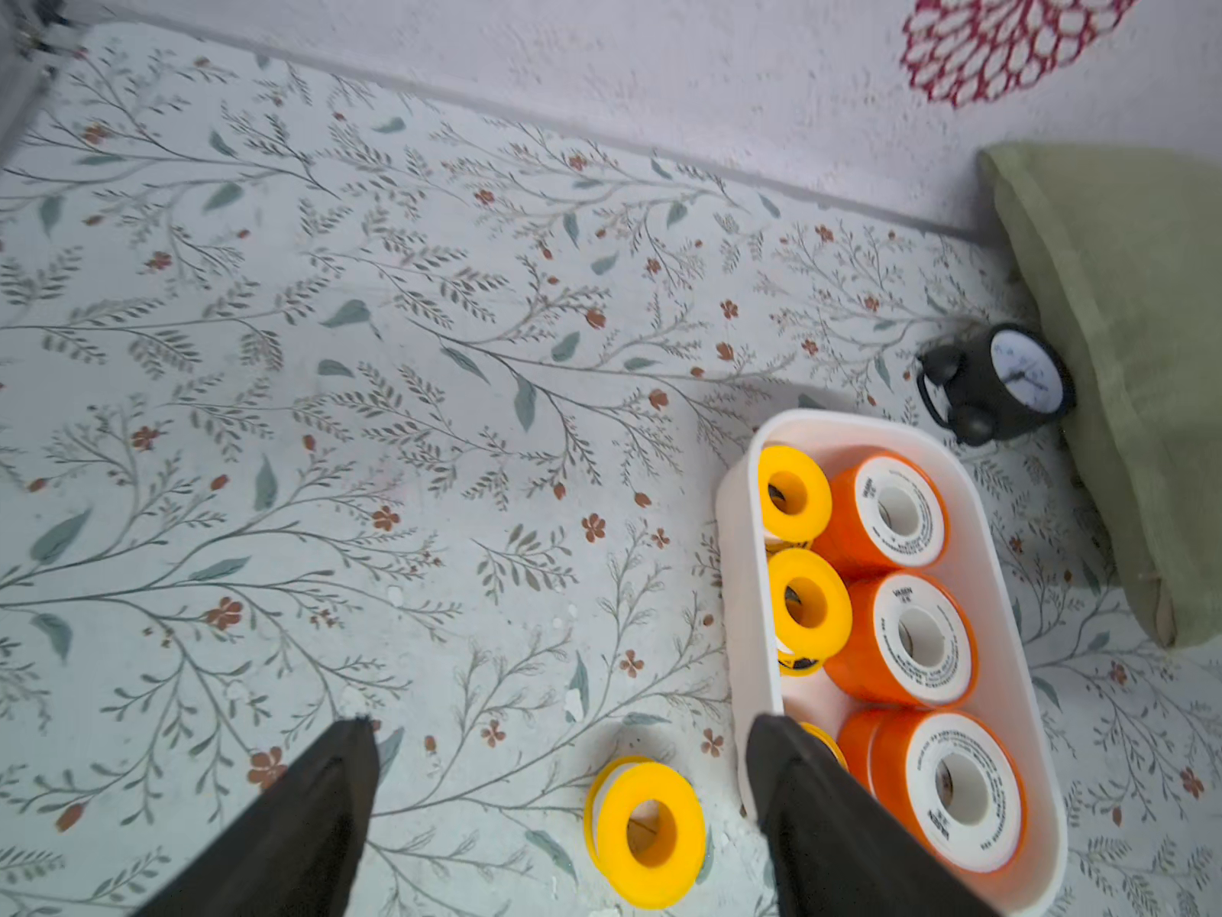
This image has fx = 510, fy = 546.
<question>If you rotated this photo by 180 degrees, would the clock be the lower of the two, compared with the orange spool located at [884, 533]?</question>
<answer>Yes</answer>
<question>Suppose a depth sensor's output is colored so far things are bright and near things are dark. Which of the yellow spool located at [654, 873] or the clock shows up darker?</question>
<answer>The yellow spool</answer>
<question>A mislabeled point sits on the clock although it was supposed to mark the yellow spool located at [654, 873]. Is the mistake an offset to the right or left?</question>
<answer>Right</answer>
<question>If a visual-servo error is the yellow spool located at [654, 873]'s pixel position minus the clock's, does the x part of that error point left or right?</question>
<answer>Left</answer>
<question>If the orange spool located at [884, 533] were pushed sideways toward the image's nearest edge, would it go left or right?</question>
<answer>Right</answer>
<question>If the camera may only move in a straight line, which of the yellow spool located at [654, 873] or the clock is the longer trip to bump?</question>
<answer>The clock</answer>
